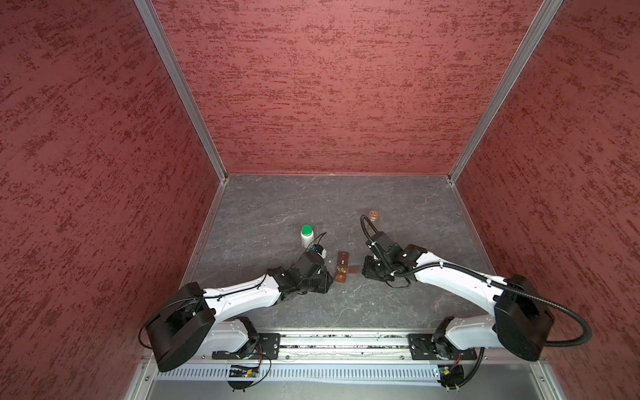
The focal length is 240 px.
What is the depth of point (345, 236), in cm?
102.9
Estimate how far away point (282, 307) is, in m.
0.837
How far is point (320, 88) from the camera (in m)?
0.908
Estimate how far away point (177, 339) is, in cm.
41.9
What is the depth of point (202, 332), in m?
0.433
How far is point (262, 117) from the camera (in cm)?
101.5
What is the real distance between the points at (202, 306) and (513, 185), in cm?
103.6
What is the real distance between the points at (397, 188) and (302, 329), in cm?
75.5
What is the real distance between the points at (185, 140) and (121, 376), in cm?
78.5
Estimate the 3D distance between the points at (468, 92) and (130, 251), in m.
1.262
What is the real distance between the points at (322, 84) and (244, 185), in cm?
61.5
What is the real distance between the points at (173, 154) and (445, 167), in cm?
122.0
